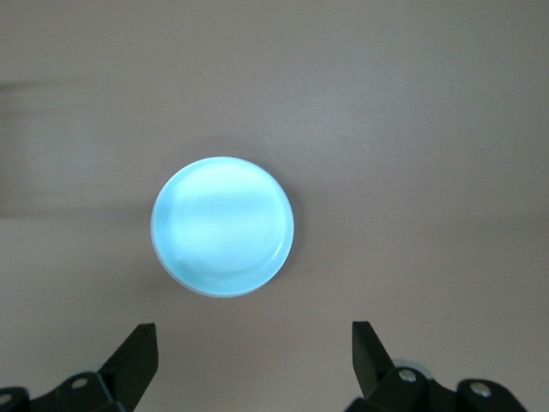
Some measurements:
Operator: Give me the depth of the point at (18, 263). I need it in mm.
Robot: Estimated at 455 millimeters.
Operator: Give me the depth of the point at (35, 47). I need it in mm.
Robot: Estimated at 413 millimeters.
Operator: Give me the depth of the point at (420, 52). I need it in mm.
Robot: Estimated at 417 millimeters.
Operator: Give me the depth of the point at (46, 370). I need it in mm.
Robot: Estimated at 478 millimeters.
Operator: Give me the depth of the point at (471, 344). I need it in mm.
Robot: Estimated at 477 millimeters.
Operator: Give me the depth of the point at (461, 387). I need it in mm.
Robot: Estimated at 97 millimeters.
